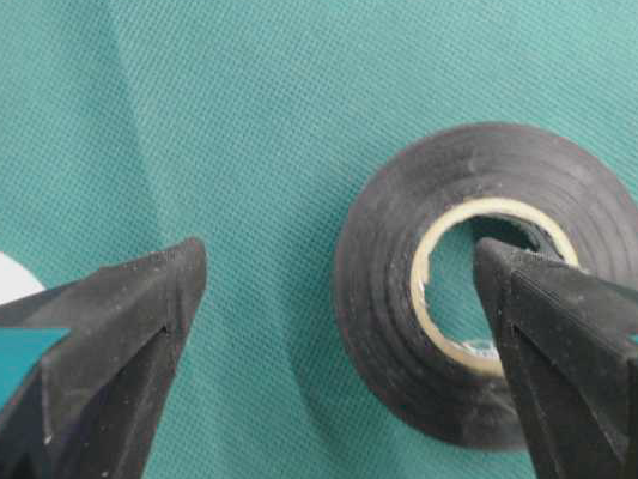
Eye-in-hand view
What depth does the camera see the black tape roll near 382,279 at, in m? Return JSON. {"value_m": 0.162}
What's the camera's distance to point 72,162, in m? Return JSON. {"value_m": 0.182}
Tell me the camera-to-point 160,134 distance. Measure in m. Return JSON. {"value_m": 0.182}
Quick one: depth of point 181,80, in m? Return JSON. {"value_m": 0.183}
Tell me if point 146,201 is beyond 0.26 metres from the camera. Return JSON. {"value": false}
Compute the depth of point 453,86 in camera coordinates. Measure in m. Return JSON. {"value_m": 0.182}
